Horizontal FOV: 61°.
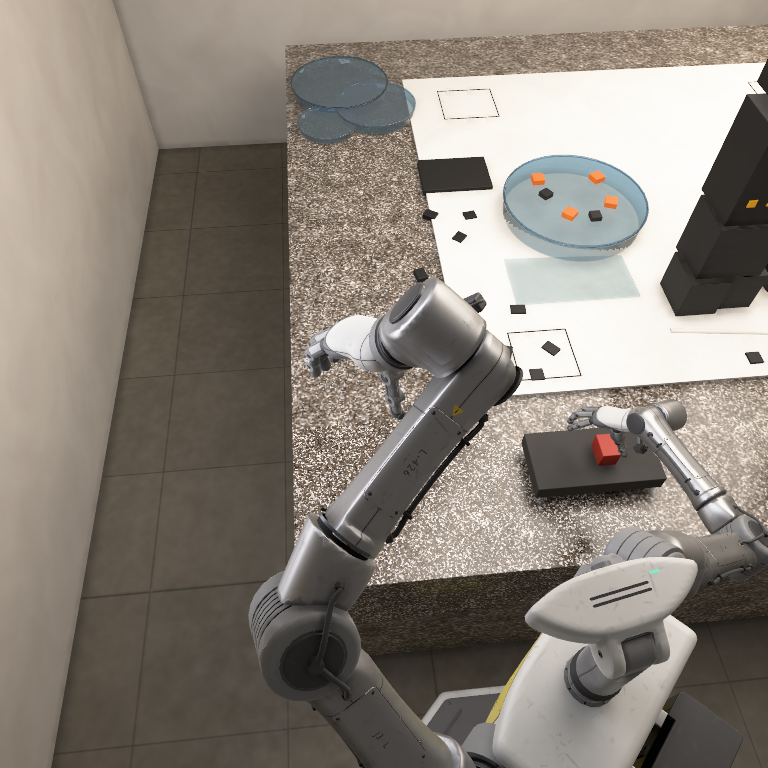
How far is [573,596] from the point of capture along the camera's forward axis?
737mm

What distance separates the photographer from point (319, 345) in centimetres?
79.5

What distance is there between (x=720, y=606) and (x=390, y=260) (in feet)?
5.409

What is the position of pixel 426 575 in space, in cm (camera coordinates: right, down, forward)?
(11.1, 50.2, 172.2)

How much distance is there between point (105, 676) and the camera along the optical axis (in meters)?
2.244

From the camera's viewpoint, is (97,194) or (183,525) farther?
(97,194)

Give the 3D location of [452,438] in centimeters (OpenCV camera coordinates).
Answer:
(6.8, 5.4, 65.1)

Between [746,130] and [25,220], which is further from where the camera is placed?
[25,220]

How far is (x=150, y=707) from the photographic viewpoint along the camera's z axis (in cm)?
218.8

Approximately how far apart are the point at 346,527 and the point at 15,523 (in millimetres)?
1741

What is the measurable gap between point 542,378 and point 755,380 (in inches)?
27.09

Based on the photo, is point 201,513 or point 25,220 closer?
point 25,220

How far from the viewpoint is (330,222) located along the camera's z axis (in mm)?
2538

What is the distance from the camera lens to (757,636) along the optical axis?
233.3 centimetres

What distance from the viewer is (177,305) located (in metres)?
3.252

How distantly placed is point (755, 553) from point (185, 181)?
3514 mm

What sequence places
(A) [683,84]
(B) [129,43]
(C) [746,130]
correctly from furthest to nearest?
(B) [129,43], (A) [683,84], (C) [746,130]

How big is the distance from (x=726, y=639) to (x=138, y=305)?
2.902m

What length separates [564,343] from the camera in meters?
2.169

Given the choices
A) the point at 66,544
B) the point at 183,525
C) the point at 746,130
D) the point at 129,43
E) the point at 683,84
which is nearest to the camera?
the point at 746,130

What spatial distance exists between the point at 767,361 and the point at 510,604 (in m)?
1.145

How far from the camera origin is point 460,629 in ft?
6.979

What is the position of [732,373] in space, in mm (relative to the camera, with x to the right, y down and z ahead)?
(1114, -34, 2099)
